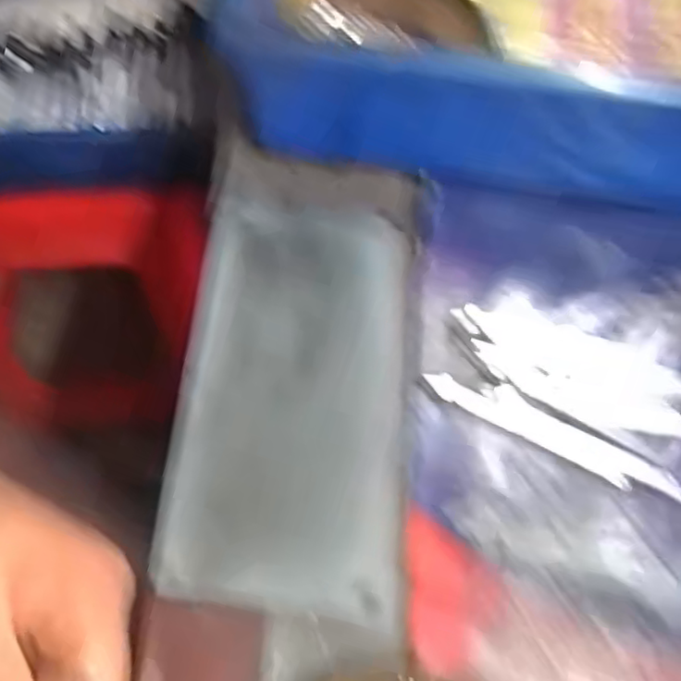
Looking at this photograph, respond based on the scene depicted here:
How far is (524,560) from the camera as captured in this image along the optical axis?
0.863 ft

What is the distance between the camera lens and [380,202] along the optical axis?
1.144 ft

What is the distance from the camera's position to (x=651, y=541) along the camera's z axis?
27.3cm

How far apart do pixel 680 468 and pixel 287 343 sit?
187 millimetres

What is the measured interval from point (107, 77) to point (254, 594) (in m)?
0.46

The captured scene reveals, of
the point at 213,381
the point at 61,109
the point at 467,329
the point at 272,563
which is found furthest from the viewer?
the point at 61,109

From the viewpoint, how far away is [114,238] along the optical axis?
0.59m

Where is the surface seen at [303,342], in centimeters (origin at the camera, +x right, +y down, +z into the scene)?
(-1.9, 0.4, 29.5)

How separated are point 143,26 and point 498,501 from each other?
1.590 feet

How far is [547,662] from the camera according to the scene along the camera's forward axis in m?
0.24

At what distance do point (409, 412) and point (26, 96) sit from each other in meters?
0.44

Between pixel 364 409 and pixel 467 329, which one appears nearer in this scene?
pixel 364 409

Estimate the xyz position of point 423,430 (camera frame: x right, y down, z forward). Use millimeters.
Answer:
(36, 44, 288)

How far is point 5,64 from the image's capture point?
53.0cm

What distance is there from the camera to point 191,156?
531 millimetres

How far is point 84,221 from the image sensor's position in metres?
0.58

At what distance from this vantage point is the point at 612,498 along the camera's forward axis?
0.28m

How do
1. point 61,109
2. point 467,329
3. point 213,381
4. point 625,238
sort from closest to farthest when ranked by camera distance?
point 213,381, point 467,329, point 625,238, point 61,109

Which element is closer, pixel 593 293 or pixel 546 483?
pixel 546 483

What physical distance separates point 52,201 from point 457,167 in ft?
1.21

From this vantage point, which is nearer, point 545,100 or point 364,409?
point 364,409

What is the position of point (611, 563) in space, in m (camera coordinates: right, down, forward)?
(0.114, 0.097, 0.266)

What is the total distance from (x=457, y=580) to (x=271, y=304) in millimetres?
151
